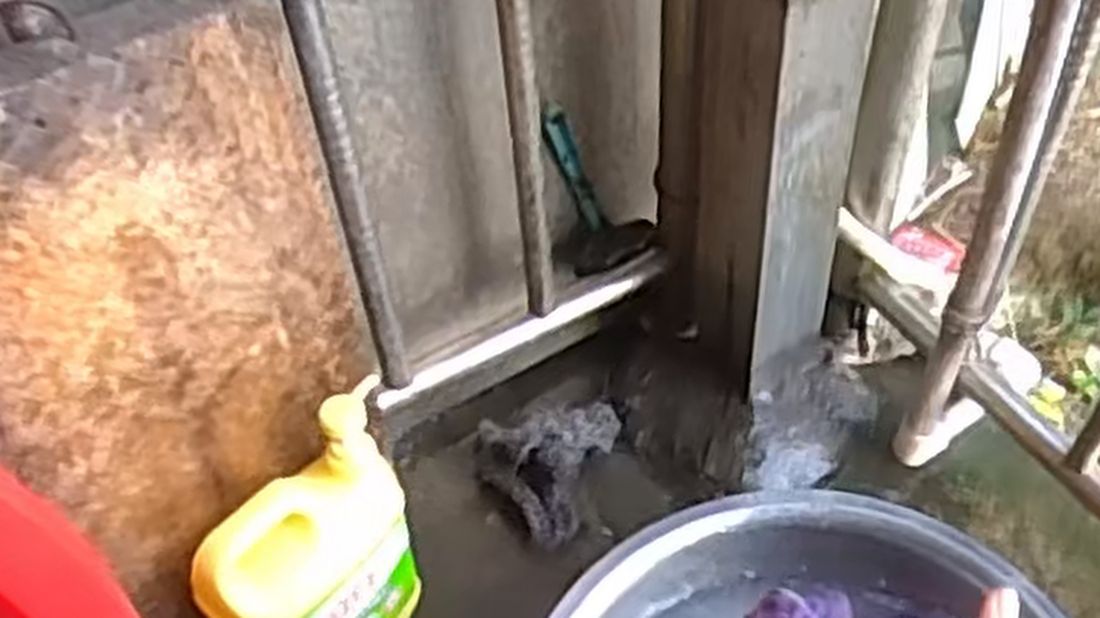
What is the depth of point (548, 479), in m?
0.965
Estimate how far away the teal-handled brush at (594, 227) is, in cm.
96.1
